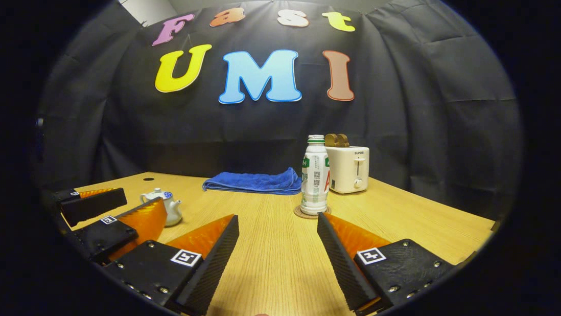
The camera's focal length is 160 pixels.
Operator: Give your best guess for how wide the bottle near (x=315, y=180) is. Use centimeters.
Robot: approx. 5.9 centimeters
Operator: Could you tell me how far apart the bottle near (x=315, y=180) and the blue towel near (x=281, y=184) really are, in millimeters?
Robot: approx. 221 millimeters
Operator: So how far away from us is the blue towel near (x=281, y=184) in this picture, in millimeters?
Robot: approx. 535 millimeters
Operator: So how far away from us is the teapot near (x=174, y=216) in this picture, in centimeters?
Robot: approx. 25.8 centimeters
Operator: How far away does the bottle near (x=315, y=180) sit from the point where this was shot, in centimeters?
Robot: approx. 33.3 centimeters
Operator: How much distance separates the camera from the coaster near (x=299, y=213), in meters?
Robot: approx. 0.356 meters
